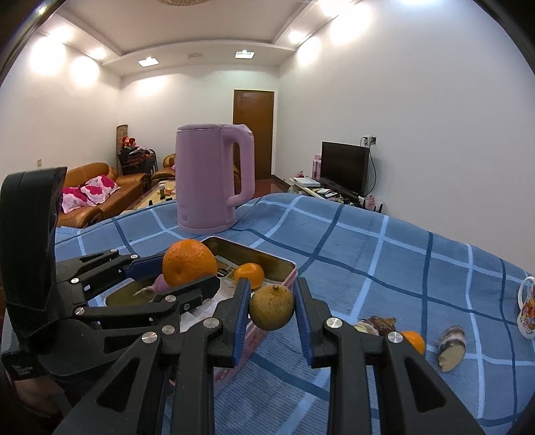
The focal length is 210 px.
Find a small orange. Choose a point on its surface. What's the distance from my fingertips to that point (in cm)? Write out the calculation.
Where the fingertips would meet: at (272, 287), depth ≈ 12.9 cm
Small orange: at (251, 271), depth ≈ 26.7 cm
Ahead = object depth - fingertip depth = 26.7 - 12.9 = 13.8 cm
Right of the fingertips ≈ -2.6 cm
Down from the fingertips ≈ 1.7 cm
Total distance = √(ahead² + right² + down²) = √(13.8² + (-2.6)² + 1.7²) = 14.1 cm
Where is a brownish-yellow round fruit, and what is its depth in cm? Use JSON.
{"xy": [272, 304], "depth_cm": 10.3}
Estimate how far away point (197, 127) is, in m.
0.343
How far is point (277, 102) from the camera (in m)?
3.894
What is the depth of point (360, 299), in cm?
25.4
